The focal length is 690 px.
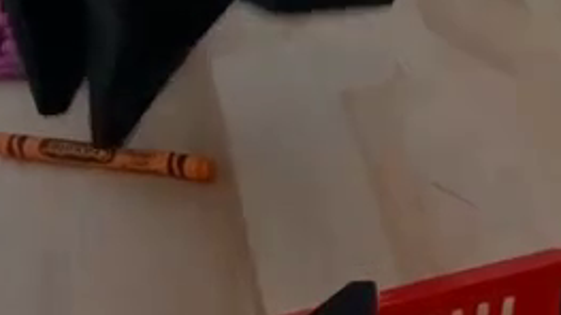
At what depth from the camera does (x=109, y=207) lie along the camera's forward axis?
0.264 metres

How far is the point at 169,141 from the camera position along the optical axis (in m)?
0.278

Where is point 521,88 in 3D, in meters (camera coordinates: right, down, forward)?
(0.098, -0.029, 0.270)

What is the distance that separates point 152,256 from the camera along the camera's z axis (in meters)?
0.249

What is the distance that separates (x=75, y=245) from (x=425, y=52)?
15.4cm

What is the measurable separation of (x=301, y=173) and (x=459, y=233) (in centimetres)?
6.3

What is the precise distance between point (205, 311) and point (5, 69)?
0.141 metres

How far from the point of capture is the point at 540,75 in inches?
10.74

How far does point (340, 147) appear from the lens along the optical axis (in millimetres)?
265

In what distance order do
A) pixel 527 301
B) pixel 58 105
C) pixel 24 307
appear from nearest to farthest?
1. pixel 527 301
2. pixel 24 307
3. pixel 58 105

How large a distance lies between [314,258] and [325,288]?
0.47 inches

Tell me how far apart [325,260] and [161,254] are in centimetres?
5.7

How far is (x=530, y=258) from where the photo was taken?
0.548 feet

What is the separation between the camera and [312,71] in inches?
11.43

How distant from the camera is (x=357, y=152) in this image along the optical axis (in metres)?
0.263

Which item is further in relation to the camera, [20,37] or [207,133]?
[207,133]

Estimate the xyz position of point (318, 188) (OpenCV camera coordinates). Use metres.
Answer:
(0.015, 0.011, 0.255)

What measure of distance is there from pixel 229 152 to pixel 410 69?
0.266 feet

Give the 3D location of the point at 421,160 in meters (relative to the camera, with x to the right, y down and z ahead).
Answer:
(0.053, 0.001, 0.256)

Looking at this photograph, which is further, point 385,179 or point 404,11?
point 404,11

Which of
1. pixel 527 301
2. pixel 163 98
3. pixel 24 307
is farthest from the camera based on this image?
pixel 163 98

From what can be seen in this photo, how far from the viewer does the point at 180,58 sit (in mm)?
233

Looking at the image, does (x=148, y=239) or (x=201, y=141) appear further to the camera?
(x=201, y=141)
